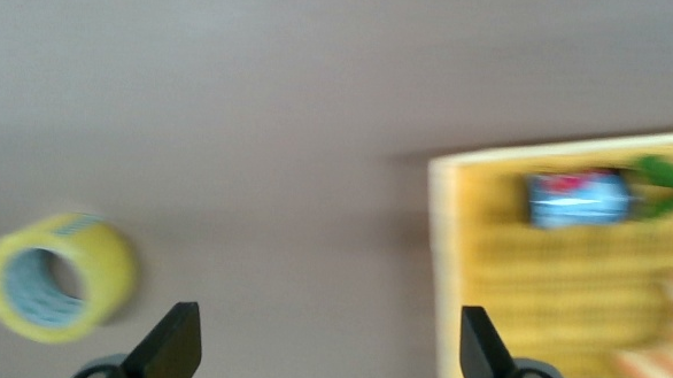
Depth to the tape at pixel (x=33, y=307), please.
Answer:
The tape lies at roughly 16.3 inches from the camera.
Would lining up on the yellow basket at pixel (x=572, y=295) mean heading right? Return a boolean.
Answer:
true
For this image, determine the depth of the yellow basket.
Answer:
The camera sees the yellow basket at a depth of 16.5 inches.
Please report the left/right offset of the tape from the gripper.
Answer:
Centering the tool tip on the tape calls for a sideways translation of 11.7 inches to the left.
